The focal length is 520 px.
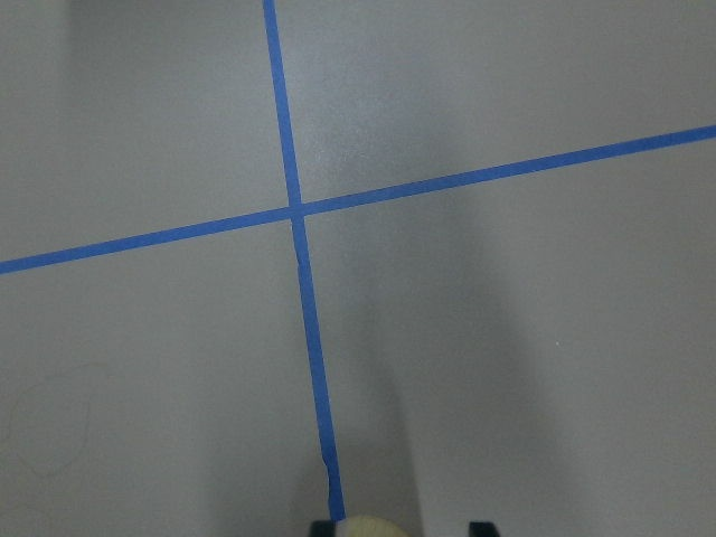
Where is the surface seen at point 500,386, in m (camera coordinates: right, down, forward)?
(0.095, 0.081, 0.349)

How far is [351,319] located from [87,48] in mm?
344

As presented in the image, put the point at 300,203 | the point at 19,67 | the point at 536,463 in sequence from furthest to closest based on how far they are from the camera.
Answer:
the point at 19,67 → the point at 300,203 → the point at 536,463

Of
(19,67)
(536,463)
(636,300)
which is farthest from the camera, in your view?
(19,67)

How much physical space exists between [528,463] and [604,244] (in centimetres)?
16.1

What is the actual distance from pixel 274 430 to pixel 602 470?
0.215 meters

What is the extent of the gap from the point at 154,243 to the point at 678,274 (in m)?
0.383

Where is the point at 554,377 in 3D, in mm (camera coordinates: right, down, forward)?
(131, 74, 347)

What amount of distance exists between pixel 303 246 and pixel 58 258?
19.6 centimetres

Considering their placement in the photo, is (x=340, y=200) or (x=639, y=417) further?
(x=340, y=200)

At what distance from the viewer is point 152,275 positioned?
395 millimetres

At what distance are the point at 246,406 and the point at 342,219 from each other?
152 mm

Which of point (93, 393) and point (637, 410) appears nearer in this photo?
point (637, 410)

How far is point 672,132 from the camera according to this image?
38.7cm

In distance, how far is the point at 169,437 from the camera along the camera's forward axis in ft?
1.182

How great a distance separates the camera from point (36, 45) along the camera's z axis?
0.468 meters

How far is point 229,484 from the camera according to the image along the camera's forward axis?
34.8cm

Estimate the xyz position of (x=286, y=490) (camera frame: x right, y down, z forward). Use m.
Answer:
(-0.048, 0.149, 0.343)

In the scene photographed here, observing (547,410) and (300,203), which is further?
(300,203)

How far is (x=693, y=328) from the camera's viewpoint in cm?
34.7

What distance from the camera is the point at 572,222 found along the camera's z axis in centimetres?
37.5

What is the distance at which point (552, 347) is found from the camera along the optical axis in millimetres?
353

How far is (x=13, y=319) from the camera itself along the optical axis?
396 mm
